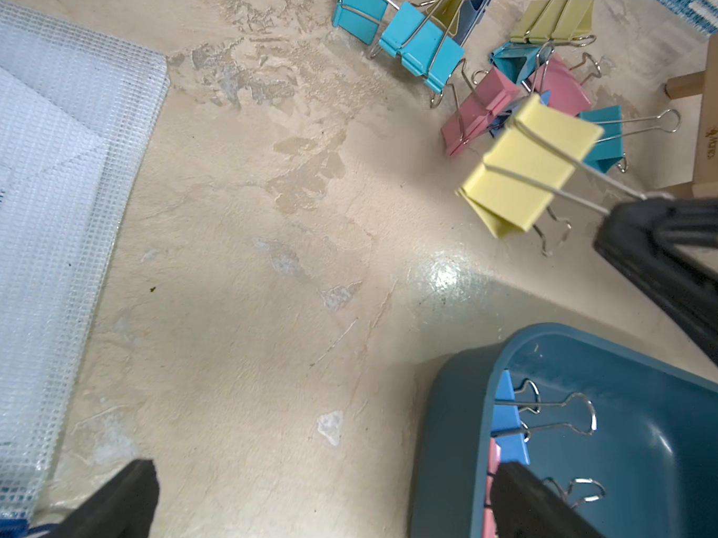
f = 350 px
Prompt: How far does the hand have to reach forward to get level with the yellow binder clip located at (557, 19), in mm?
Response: 280 mm

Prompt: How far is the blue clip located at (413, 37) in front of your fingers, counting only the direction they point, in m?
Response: 0.198 m

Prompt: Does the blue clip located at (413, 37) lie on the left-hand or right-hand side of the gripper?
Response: right

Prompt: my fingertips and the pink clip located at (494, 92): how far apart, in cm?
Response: 23.3 cm

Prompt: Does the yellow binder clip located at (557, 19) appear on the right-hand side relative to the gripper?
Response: yes

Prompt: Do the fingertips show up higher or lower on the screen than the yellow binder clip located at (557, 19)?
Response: lower

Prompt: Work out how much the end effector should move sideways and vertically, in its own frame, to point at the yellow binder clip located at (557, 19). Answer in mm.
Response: 185 mm to the right and 133 mm up

